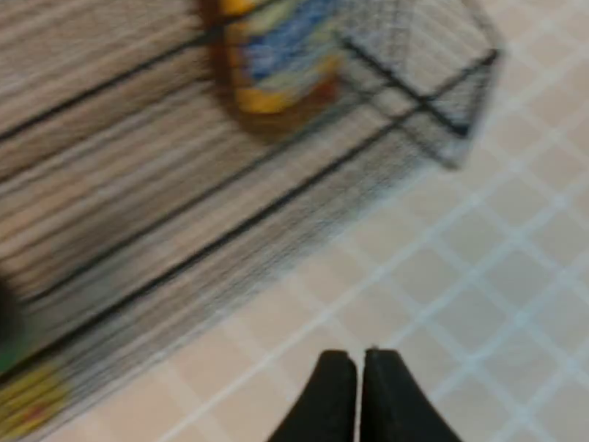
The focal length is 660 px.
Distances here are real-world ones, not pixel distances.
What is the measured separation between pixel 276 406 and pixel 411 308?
104 mm

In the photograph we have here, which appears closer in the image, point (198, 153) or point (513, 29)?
point (198, 153)

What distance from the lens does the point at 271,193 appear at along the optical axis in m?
0.461

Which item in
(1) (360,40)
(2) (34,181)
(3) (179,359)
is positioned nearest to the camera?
(3) (179,359)

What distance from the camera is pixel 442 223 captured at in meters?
0.454

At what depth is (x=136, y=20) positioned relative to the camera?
0.547 metres

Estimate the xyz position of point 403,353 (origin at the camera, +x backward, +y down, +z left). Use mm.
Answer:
(-396, 81, -66)

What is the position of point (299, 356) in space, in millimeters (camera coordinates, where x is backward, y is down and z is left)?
(-397, 82, -3)

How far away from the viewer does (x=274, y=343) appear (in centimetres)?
40.2

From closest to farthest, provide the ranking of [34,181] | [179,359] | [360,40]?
[179,359]
[34,181]
[360,40]

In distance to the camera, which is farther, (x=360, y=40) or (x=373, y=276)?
(x=360, y=40)

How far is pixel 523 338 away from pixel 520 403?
4.2 centimetres

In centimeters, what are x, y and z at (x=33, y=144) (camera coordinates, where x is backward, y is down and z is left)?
(-47.4, -5.3, 17.9)

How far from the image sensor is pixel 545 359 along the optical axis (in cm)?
39.5

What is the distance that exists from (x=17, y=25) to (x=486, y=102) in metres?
0.370

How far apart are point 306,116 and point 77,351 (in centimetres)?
21.8

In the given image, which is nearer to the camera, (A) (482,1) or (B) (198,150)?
(B) (198,150)

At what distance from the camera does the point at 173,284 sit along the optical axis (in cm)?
42.1

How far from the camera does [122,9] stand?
0.553m

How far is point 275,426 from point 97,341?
0.381ft

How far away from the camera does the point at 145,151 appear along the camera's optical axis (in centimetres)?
47.5

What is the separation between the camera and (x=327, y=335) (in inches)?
15.93

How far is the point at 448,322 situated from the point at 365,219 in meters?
0.092
